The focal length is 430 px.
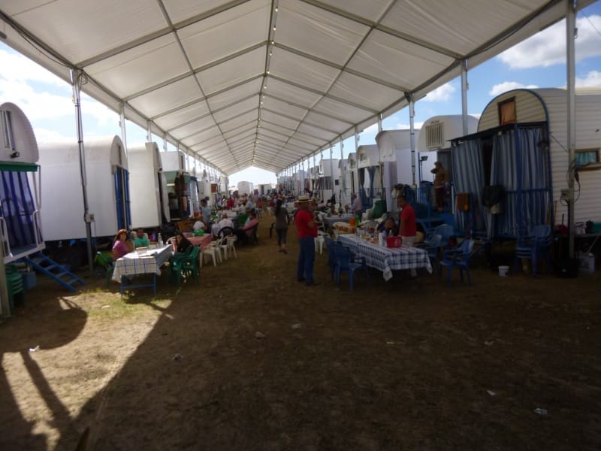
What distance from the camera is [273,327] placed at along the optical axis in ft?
17.8

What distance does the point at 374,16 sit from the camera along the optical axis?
8.32m

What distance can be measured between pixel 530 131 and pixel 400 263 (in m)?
3.51

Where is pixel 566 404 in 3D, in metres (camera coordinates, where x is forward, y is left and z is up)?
(3.22, -2.01, -1.36)

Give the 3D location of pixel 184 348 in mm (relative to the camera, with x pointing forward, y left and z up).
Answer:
(4852, 1324, -1401)

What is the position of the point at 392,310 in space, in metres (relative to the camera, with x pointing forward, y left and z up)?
(5.89, -1.28, -1.18)

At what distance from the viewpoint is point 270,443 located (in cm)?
294

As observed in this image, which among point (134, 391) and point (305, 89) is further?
point (305, 89)

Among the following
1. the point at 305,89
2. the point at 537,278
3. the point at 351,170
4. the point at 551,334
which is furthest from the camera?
the point at 351,170

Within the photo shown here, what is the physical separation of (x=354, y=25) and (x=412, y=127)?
4.70 meters

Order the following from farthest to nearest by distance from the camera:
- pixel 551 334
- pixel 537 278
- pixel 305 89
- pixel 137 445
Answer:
pixel 305 89
pixel 537 278
pixel 551 334
pixel 137 445

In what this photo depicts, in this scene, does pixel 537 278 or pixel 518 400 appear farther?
pixel 537 278

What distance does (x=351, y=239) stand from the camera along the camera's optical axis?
837cm

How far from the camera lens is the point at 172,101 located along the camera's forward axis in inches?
527

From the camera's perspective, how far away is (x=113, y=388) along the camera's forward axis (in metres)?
3.92

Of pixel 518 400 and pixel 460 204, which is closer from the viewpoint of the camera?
pixel 518 400

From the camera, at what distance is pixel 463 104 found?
9.89m

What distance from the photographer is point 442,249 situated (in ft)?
31.7

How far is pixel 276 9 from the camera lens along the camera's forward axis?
8961 mm

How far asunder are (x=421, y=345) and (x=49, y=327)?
16.3 ft

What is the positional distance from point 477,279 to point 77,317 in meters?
6.52

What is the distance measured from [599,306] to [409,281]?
2795 mm

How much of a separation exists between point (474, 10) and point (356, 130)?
11.6m
